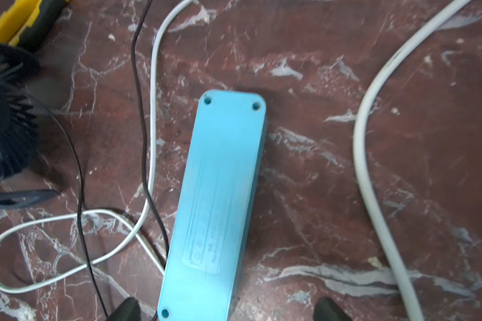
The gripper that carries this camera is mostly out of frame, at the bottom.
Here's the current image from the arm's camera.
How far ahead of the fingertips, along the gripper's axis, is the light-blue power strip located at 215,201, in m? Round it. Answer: 0.08
